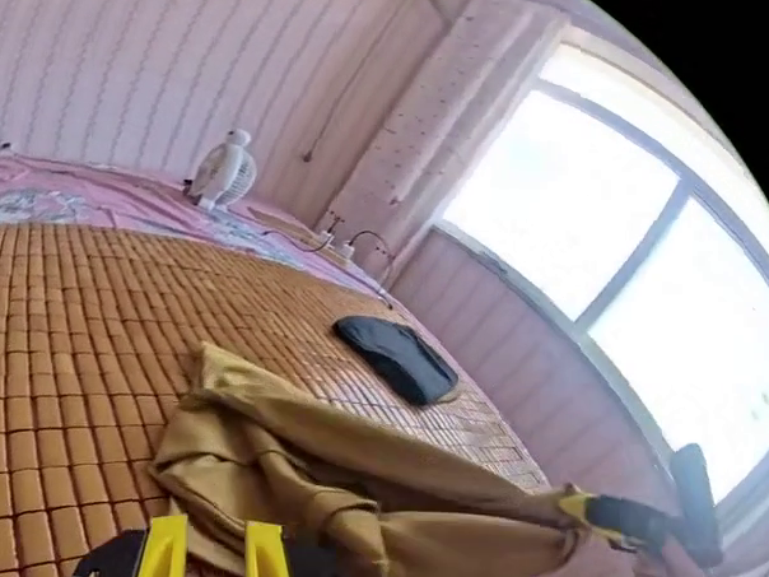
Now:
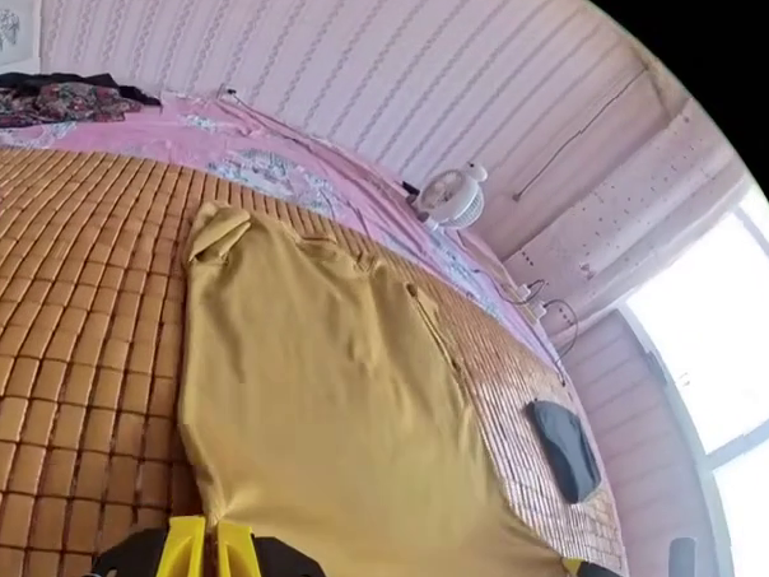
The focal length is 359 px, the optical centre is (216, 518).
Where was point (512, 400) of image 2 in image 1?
[311, 328]
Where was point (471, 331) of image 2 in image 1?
[247, 278]
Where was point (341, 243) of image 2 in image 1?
[72, 241]
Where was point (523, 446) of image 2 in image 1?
[335, 366]
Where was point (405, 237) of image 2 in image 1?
[168, 220]
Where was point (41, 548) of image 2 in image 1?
out of view
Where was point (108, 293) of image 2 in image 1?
out of view
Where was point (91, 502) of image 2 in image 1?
out of view
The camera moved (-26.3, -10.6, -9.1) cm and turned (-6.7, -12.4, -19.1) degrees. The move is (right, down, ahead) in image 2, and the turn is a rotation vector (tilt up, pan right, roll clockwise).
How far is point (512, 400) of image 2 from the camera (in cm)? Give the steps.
Same point in image 1: (311, 328)
Lens distortion: too large to triangulate
Estimated depth ≈ 73.5 cm
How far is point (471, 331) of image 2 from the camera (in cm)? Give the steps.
Same point in image 1: (247, 278)
Lens distortion: too large to triangulate
Estimated depth ≈ 78.3 cm
